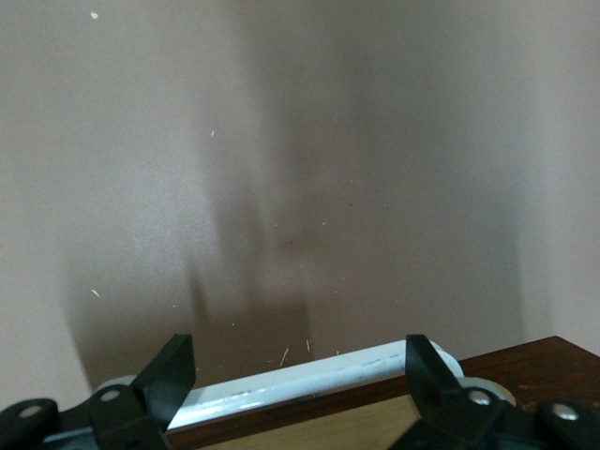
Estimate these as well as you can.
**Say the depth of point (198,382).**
Its depth is about 28.9 centimeters.

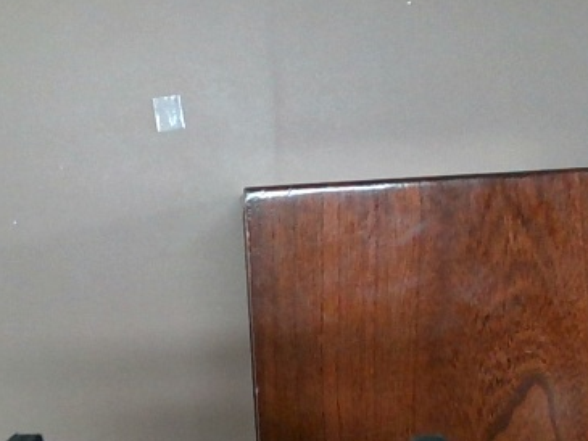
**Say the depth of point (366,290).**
Its depth is about 35.0 centimeters.

